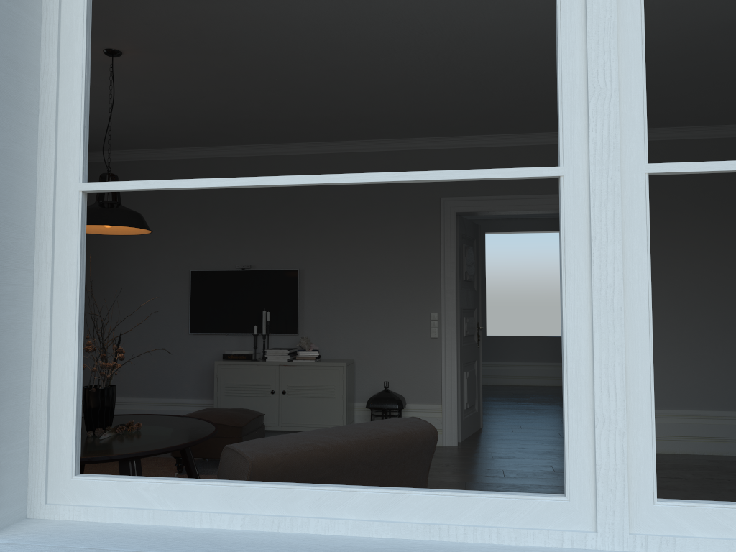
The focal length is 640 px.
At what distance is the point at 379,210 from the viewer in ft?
19.1

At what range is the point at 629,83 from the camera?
1174mm

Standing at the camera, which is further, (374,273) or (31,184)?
(374,273)

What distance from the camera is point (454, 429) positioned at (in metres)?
5.61

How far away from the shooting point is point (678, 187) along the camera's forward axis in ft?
17.9

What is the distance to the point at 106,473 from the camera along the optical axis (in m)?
4.63

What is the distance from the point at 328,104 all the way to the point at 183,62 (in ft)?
3.89

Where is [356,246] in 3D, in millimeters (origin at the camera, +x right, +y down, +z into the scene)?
(-109, -236, 5849)

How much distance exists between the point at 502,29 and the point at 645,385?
2833mm

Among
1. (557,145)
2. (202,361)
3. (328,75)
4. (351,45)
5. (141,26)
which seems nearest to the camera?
(141,26)

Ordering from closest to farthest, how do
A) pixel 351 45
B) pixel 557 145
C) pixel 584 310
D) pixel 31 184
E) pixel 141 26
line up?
pixel 584 310 < pixel 31 184 < pixel 141 26 < pixel 351 45 < pixel 557 145

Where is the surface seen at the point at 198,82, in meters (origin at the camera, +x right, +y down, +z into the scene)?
(-1.15, -1.29, 4.32)

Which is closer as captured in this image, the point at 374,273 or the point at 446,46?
the point at 446,46

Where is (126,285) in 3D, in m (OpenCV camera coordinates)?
(-2.35, 0.13, 6.18)

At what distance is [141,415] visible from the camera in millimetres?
4303

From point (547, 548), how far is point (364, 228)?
4.81m

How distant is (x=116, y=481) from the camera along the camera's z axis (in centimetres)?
128

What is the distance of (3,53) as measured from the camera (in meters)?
1.25

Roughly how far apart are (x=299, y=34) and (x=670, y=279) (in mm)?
3752

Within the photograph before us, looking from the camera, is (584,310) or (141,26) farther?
(141,26)

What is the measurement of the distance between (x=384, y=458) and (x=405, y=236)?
12.3 feet

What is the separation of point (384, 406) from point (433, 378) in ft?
2.25

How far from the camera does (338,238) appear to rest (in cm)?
588
